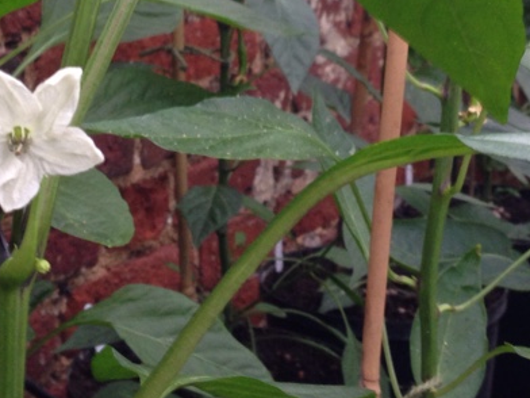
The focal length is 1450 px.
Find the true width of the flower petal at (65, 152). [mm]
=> Roughly 8 mm
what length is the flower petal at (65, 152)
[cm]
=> Roughly 1.3 cm
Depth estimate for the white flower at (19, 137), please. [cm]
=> Roughly 26.2 cm
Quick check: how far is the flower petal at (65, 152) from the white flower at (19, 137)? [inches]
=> Roughly 0.3 in
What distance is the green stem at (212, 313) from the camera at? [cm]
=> Roughly 28.8 cm
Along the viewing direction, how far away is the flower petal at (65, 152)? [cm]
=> Roughly 26.2 cm
